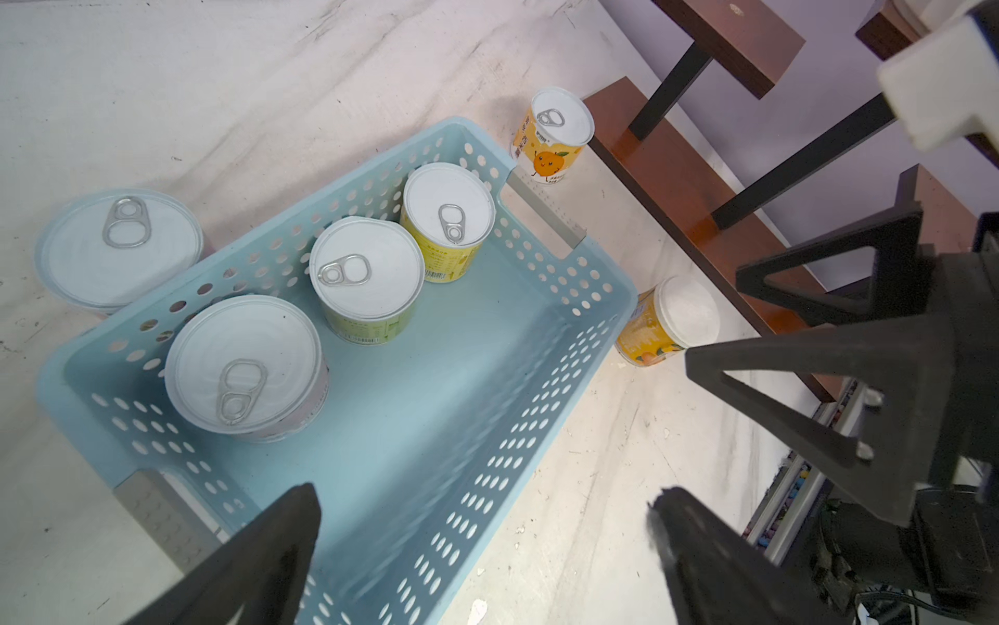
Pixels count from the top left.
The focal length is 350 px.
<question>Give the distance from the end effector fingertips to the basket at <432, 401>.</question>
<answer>roughly 19.6 cm</answer>
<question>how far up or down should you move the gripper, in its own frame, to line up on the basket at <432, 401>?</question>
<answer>down by 10.3 cm</answer>
